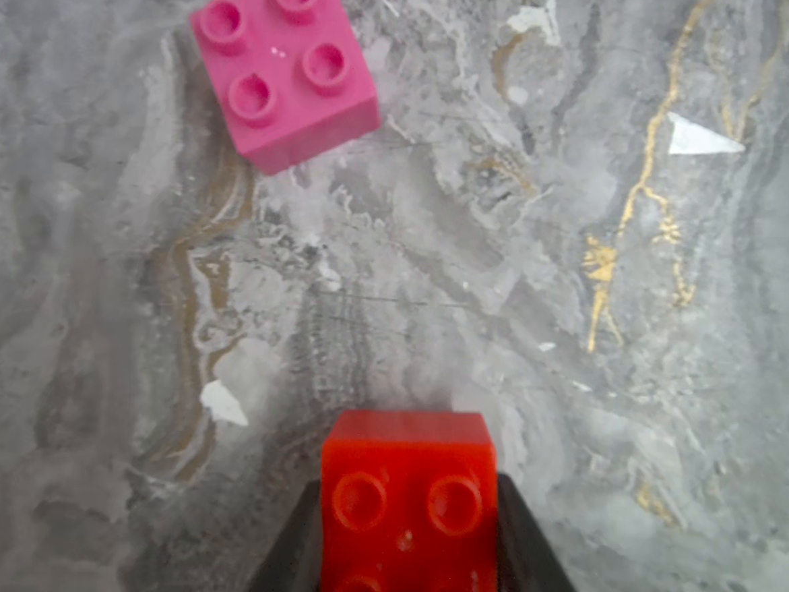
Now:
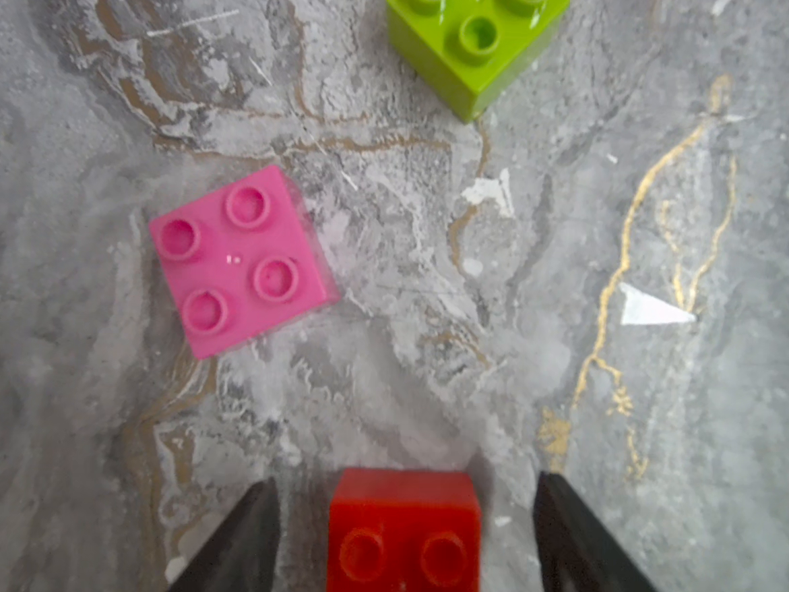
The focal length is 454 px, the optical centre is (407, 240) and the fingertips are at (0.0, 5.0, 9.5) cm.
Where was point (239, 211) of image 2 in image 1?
out of view
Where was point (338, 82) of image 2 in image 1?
out of view
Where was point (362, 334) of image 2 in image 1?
[404, 161]
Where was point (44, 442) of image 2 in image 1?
[73, 267]
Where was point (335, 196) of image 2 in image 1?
[375, 22]
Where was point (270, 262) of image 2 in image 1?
[321, 47]
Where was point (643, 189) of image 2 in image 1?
[693, 20]
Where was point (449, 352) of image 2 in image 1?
[493, 179]
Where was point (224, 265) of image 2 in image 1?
[270, 56]
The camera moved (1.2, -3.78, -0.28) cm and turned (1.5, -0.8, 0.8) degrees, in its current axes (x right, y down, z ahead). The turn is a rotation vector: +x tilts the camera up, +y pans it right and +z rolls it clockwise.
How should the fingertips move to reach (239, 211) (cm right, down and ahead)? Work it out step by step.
Same point in image 1: out of view, so can't triangulate
Depth: about 10.0 cm
Right of the camera = (x - centre x) * depth / focal length = (239 - 407) * 10.0 / 454 = -3.7 cm
Down from the camera = (y - centre y) * depth / focal length = (211 - 240) * 10.0 / 454 = -0.6 cm
Offset = (right, down, depth) - fingertips = (-3.7, -0.6, 10.0) - (0.0, 5.0, 9.5) = (-3.7, -5.6, 0.5) cm
Would the fingertips close on that exact spot? no
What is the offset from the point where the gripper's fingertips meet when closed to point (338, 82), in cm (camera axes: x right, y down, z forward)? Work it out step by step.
Same point in image 1: out of view, so can't triangulate
Depth: about 12.4 cm
Right of the camera: about -1.9 cm
Down from the camera: about -4.0 cm
Offset = (right, down, depth) - fingertips = (-1.9, -4.0, 12.4) - (0.0, 5.0, 9.5) = (-1.9, -9.0, 2.9) cm
Would the fingertips close on that exact spot? no
